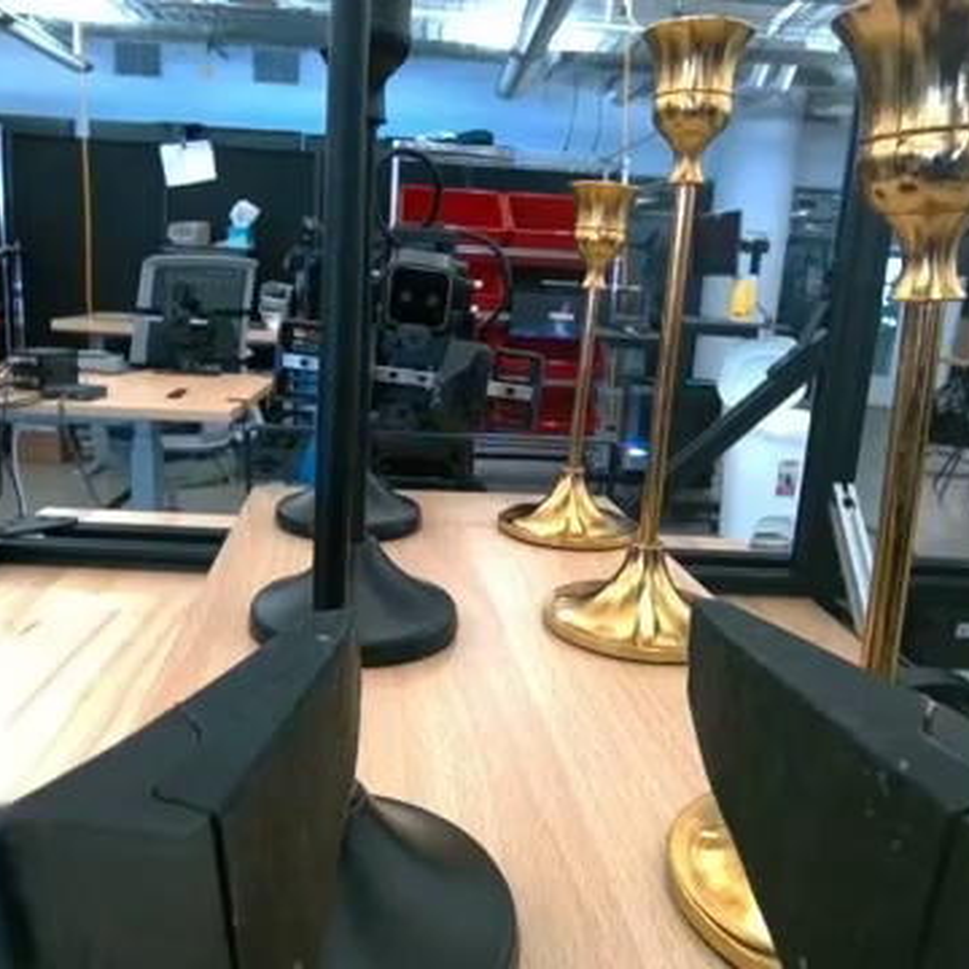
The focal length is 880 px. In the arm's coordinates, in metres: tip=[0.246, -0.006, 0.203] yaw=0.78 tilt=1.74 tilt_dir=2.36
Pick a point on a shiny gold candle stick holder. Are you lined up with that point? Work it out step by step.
Shiny gold candle stick holder: at (943, 52)
Spot straight below the gripper: below the image
Error right in the image ≈ 0.058 m
Error up in the image ≈ 0.036 m
Image right, in the arm's axes = (cos(yaw), sin(yaw)) = (cos(0.78), sin(0.78)) = (0.711, 0.703)
Image up, in the arm's axes = (-sin(yaw), cos(yaw)) = (-0.703, 0.711)
Move = error right × image right + error up × image up = 0.058 × (0.711, 0.703) + 0.036 × (-0.703, 0.711) = (0.016, 0.066) m
Goal = tip + move = (0.246, -0.006) + (0.016, 0.066) = (0.262, 0.060) m
Distance to move = √(0.016² + 0.066²) = 0.068 m
Lined up (within 0.02 m)? 0.068 ≥ 0.02, so no
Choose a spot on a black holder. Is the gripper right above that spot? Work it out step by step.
Black holder: at (405, 609)
Spot straight below the gripper: below the image
Error right in the image ≈ -0.021 m
Error up in the image ≈ 0.163 m
Image right, in the arm's axes = (cos(yaw), sin(yaw)) = (cos(0.78), sin(0.78)) = (0.711, 0.703)
Image up, in the arm's axes = (-sin(yaw), cos(yaw)) = (-0.703, 0.711)
Move = error right × image right + error up × image up = -0.021 × (0.711, 0.703) + 0.163 × (-0.703, 0.711) = (-0.130, 0.101) m
Goal = tip + move = (0.246, -0.006) + (-0.130, 0.101) = (0.116, 0.095) m
Distance to move = √((-0.130)² + 0.101²) = 0.165 m
Lined up (within 0.02 m)? 0.165 ≥ 0.02, so no
